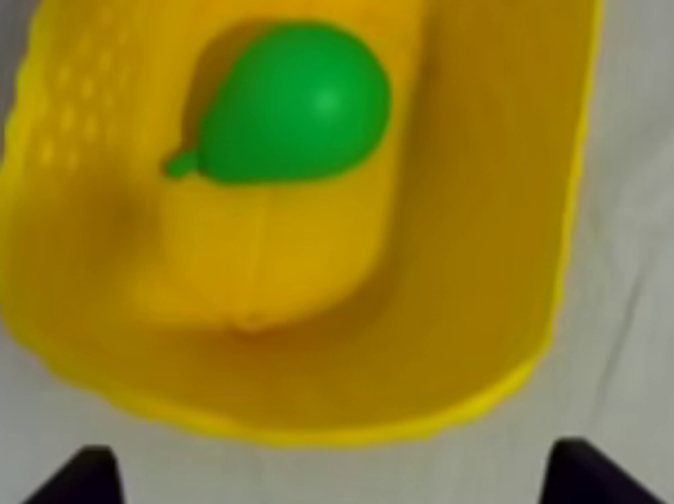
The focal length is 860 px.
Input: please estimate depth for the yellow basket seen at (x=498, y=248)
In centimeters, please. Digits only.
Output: 32.8
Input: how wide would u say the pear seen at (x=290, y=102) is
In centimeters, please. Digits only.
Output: 6.3
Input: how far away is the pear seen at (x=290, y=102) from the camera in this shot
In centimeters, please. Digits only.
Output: 31.5
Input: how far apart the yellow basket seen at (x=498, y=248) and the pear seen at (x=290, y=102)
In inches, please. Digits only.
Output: 3.8
